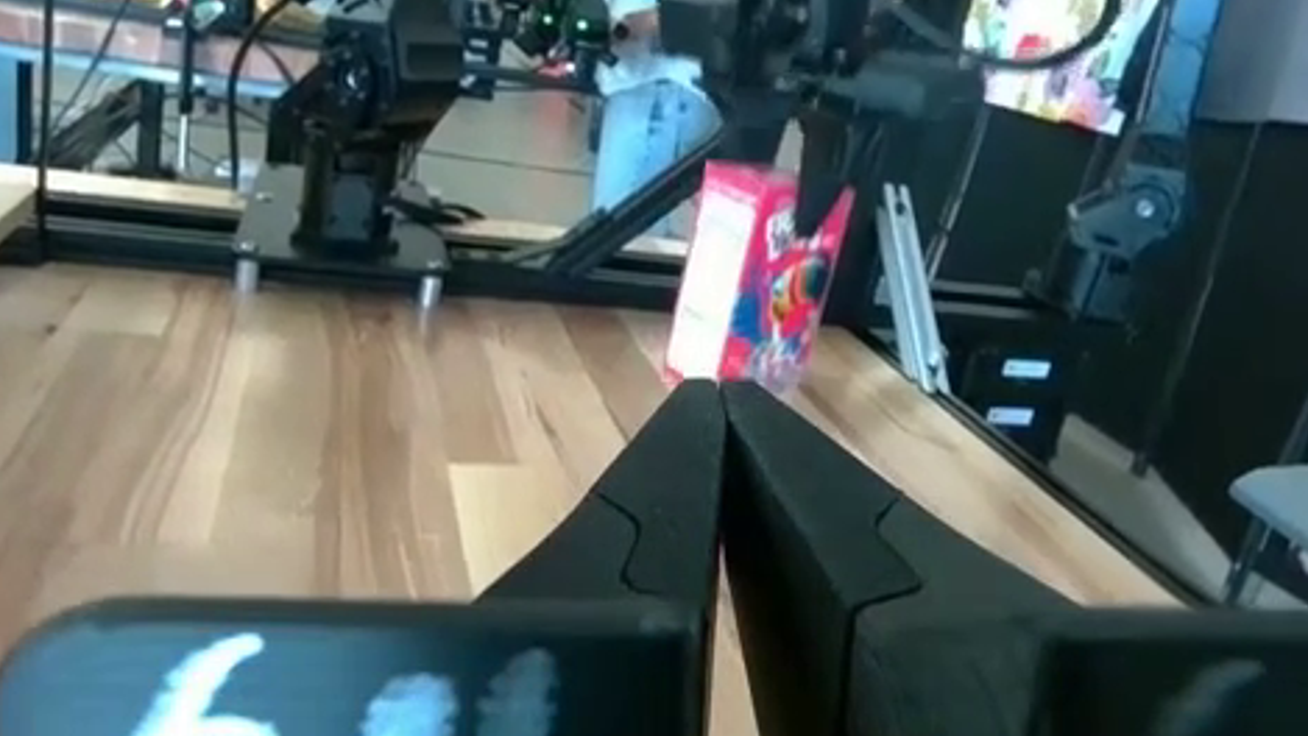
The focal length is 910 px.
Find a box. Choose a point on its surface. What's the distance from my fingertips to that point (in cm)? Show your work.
Where the fingertips would meet: at (728, 424), depth ≈ 11.0 cm
Box: at (754, 291), depth ≈ 46.7 cm
Ahead = object depth - fingertip depth = 46.7 - 11.0 = 35.7 cm
Right of the fingertips ≈ 4.6 cm
Down from the fingertips ≈ -0.6 cm
Straight-line distance = √(ahead² + right² + down²) = √(35.7² + 4.6² + (-0.6)²) = 36.0 cm
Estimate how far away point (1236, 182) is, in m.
2.255
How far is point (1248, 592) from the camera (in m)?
1.960
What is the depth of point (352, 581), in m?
0.309
